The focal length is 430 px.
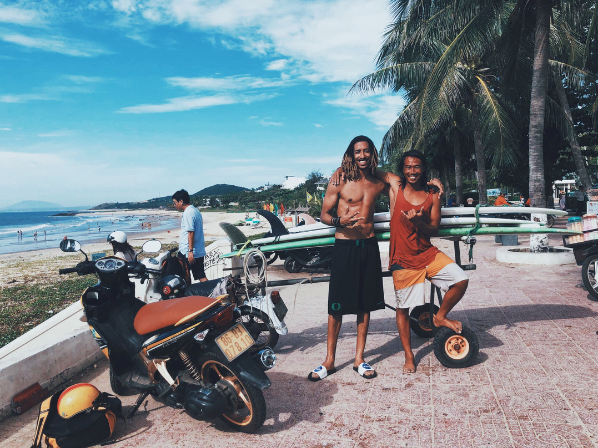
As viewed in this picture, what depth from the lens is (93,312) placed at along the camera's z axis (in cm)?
353

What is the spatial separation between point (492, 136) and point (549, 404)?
1041 centimetres

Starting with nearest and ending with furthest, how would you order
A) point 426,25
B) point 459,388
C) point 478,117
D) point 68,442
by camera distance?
point 68,442 < point 459,388 < point 426,25 < point 478,117

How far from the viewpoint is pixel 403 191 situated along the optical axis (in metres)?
3.98

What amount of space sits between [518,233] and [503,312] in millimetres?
1727

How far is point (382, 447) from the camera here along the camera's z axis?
2787 millimetres

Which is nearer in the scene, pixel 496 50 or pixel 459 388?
pixel 459 388

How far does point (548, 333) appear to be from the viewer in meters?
4.72

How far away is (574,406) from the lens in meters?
3.12

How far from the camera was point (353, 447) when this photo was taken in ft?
9.23

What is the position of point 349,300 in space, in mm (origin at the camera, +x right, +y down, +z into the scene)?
(467, 711, 4015)

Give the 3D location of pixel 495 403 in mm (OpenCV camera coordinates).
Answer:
(1471, 1344, 3249)

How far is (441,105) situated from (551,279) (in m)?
6.57

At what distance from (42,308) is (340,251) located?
6.89m

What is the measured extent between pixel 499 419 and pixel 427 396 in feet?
1.88

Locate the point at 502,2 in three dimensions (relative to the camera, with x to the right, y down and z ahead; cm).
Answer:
(490, -534, 1045)

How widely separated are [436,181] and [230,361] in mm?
2440

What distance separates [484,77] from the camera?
19.2 meters

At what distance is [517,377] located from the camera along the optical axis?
3.66 m

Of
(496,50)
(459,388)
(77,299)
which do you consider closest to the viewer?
(459,388)

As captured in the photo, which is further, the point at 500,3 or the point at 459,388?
the point at 500,3

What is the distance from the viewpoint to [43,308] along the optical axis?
827 cm

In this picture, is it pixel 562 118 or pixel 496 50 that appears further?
pixel 562 118
